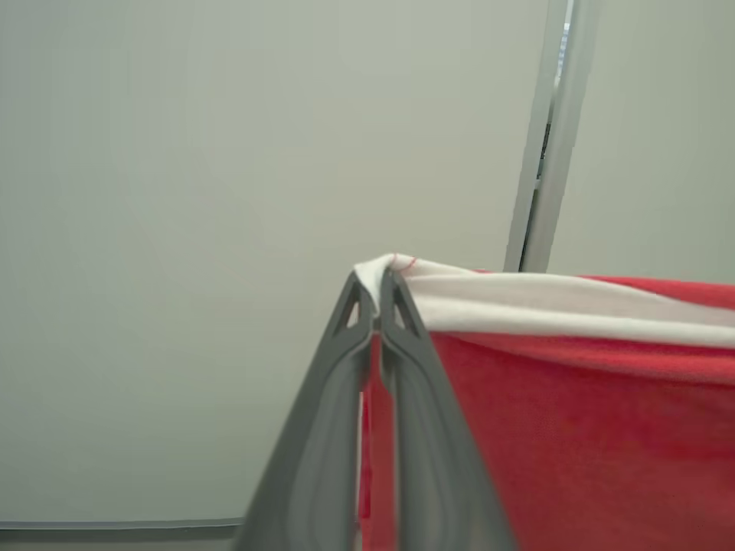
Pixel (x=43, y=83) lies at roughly 18.4 inches from the camera.
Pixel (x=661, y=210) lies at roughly 24.7 inches from the camera.
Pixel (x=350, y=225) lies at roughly 22.9 inches from the camera.
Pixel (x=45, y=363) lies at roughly 23.2 inches from the camera.
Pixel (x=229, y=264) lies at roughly 22.7 inches from the camera.
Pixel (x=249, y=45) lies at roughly 19.3 inches from the camera.
